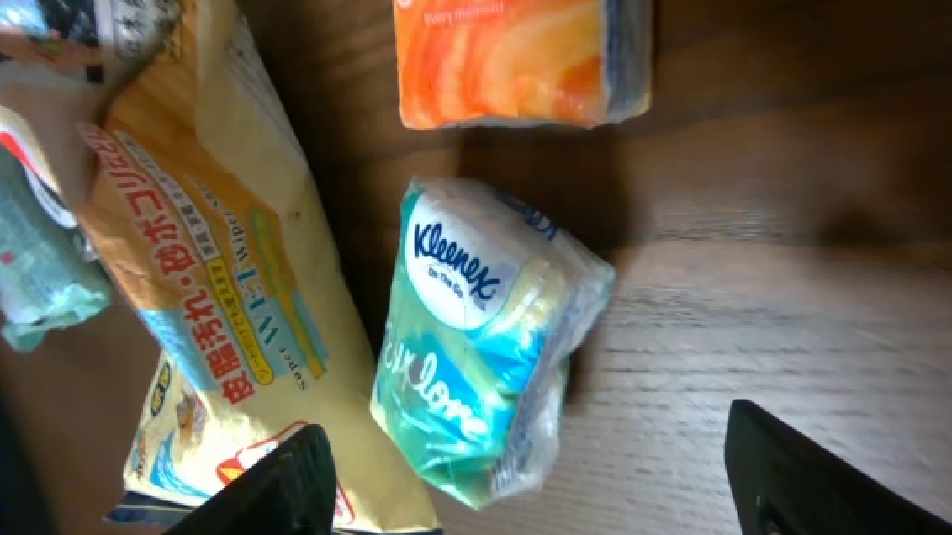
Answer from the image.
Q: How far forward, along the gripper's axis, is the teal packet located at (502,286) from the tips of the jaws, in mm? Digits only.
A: 30
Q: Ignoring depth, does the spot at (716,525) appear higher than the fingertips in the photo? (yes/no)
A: no
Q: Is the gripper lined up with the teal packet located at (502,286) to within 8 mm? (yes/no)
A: no
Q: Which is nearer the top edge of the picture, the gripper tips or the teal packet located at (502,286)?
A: the teal packet located at (502,286)
